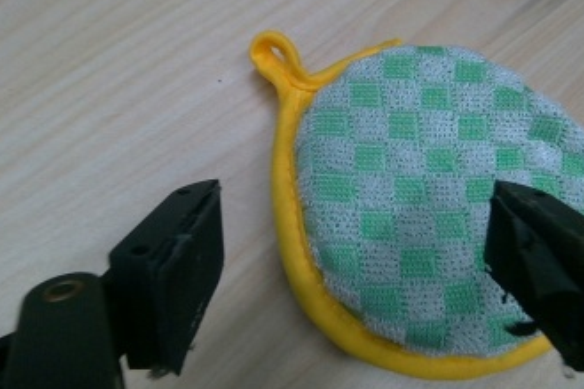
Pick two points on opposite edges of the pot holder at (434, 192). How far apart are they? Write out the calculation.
Real size: about 11.2 cm
Edge pixels: (406, 373), (434, 46)
Apparent size = sqrt((434 - 406)^2 + (373 - 46)^2) = 328 px
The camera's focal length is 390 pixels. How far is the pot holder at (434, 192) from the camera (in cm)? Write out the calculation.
Distance = focal length * real size / apparent size = 390 * 11.2 / 328 = 13.3 cm
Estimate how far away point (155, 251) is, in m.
0.07
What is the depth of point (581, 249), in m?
0.07
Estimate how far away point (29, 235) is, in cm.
12.8
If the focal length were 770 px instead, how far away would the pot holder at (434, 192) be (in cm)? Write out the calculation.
Distance = focal length * real size / apparent size = 770 * 11.2 / 328 = 26.3 cm
